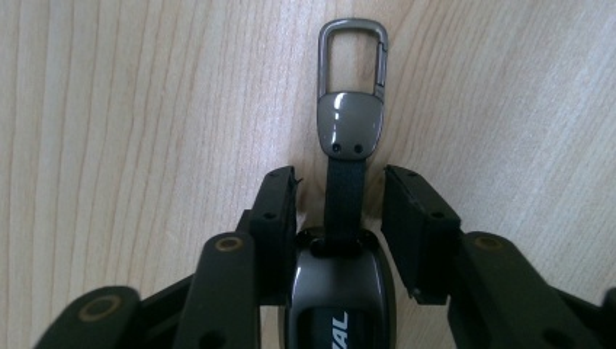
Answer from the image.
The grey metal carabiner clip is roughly 2.1 centimeters across.
